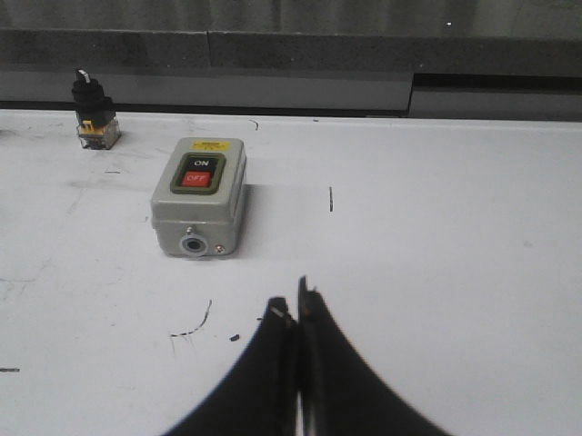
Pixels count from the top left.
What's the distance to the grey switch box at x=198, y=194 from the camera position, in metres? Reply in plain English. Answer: Seen from the camera, the grey switch box at x=198, y=194 lies at a depth of 0.310 meters.
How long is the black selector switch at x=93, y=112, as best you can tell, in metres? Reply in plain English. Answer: A ruler laid along the black selector switch at x=93, y=112 would read about 0.071 meters.
